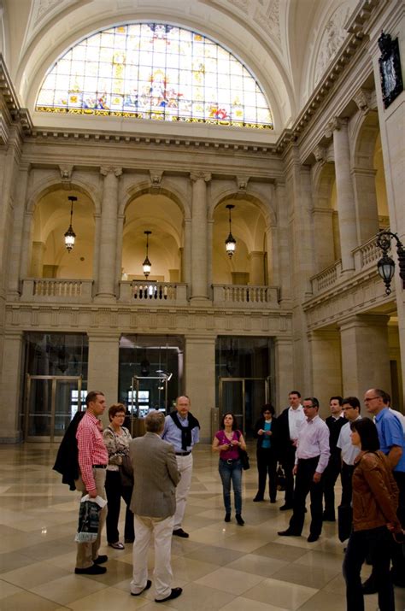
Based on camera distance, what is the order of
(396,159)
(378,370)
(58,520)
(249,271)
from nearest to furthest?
(58,520)
(396,159)
(378,370)
(249,271)

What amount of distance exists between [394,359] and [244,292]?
24.4ft

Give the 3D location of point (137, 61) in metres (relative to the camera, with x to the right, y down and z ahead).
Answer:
(-3.09, -11.55, 22.62)

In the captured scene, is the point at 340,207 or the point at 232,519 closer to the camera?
the point at 232,519

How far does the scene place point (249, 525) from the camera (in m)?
7.04

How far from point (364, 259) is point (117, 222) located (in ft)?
34.6

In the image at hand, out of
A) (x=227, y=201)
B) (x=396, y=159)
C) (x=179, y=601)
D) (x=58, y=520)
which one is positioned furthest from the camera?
(x=227, y=201)

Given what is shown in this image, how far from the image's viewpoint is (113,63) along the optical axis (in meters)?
22.4

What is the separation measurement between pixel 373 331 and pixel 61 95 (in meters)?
17.0

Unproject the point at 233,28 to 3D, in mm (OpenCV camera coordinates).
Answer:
(1468, -13027, 22531)

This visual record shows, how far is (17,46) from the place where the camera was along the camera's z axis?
1956 cm

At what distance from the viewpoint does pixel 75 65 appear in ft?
72.5

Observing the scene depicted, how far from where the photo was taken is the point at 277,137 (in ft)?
73.7

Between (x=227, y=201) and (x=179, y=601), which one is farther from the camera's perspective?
(x=227, y=201)

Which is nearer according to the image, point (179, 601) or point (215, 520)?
point (179, 601)

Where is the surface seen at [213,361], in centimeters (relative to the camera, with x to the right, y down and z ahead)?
(44, 230, 1981)

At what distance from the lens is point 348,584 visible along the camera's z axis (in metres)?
3.65

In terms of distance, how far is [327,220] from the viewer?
2017 centimetres

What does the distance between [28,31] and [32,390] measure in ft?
48.7

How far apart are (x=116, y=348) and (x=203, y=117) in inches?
452

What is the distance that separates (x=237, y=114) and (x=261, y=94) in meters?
1.72

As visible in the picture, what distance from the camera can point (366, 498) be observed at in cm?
365

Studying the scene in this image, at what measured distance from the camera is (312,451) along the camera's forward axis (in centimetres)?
658
